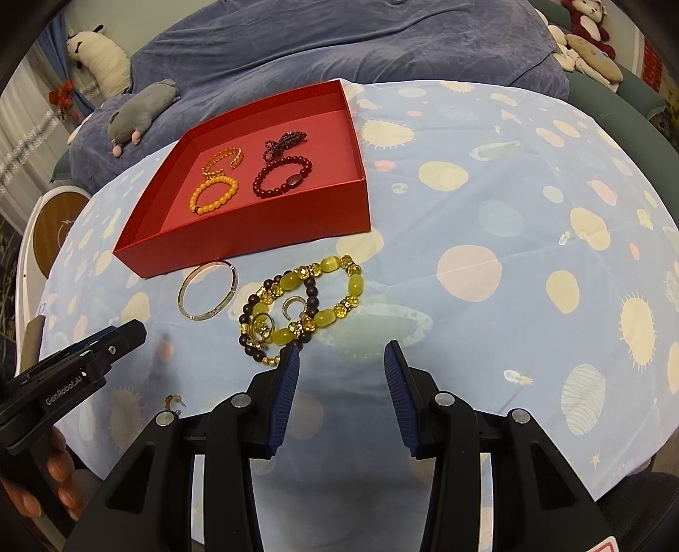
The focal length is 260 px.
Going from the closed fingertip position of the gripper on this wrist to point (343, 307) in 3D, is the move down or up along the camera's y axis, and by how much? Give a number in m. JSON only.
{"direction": "up", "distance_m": 0.023}

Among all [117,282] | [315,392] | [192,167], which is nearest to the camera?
[315,392]

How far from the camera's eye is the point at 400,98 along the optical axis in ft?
1.02

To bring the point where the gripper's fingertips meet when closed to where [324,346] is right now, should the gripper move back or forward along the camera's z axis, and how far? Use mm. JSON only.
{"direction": "forward", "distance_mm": 31}

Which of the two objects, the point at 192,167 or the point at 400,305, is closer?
the point at 400,305

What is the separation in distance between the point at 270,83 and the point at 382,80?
36.4 centimetres

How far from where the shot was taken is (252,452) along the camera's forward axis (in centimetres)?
6.5

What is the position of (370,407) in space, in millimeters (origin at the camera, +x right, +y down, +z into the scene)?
(17, 69, 138)

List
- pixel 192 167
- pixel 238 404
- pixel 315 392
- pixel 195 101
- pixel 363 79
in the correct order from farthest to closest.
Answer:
pixel 195 101 → pixel 363 79 → pixel 192 167 → pixel 315 392 → pixel 238 404

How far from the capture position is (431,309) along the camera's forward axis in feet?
0.52

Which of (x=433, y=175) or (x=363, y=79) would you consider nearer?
(x=433, y=175)

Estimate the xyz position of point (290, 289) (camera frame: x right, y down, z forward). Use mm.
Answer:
(-36, 3, 184)

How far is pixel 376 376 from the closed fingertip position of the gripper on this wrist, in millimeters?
30

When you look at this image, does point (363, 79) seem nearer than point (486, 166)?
No

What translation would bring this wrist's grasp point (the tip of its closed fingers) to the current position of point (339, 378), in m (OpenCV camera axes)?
(-0.002, 0.019, 0.020)

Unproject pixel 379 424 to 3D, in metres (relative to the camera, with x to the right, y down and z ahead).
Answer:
(0.021, 0.078, 0.132)

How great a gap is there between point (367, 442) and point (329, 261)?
12.0 cm

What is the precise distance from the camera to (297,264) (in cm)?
19.5

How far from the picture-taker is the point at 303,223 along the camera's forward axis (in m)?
0.18

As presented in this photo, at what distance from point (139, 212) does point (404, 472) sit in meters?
0.34

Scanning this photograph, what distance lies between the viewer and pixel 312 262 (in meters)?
0.19

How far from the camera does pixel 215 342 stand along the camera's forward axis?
176 mm

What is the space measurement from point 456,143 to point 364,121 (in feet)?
0.38

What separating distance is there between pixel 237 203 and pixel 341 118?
17.9 centimetres

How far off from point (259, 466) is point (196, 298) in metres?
0.14

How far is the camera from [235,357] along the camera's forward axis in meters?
0.17

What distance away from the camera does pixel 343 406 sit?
141 millimetres
